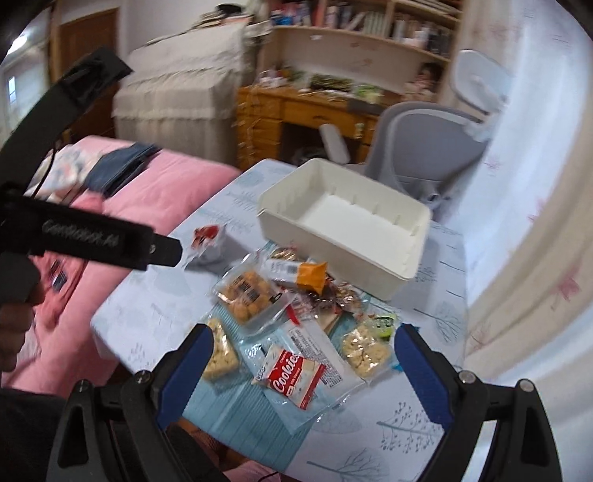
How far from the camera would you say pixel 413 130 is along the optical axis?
53.8cm

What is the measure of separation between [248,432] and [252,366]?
0.320ft

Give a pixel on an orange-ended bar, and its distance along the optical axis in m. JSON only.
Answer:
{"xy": [299, 273], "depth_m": 0.372}

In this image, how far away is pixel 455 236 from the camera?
557 millimetres

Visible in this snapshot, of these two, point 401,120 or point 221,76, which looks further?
point 221,76

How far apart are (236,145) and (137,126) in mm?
1049

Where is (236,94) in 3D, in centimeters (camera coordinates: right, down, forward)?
(-41.7, -100.6, 140.3)

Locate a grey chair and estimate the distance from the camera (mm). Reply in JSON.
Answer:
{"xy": [418, 145], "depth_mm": 589}

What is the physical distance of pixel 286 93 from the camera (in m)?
1.211

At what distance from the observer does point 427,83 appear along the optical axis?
1.106 meters

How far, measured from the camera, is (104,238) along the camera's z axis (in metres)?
0.078

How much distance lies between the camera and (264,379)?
10.95 inches

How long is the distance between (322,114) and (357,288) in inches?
43.43

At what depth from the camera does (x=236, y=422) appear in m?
0.248

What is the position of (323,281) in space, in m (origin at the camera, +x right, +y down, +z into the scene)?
(0.042, 0.061, 0.366)

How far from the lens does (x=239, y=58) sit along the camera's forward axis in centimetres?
121.6

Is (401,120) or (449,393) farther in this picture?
(401,120)

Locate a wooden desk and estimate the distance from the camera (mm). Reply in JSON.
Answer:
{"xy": [303, 109], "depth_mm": 1220}

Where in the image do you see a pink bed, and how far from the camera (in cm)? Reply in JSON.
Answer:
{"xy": [153, 184], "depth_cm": 83.2}

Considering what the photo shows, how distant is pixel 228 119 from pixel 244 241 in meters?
1.344

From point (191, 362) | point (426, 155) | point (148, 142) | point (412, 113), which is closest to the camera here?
point (191, 362)

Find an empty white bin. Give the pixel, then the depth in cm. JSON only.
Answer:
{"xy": [343, 220], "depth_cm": 55.1}

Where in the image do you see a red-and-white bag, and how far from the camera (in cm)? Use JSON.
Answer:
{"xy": [206, 243], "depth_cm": 39.9}
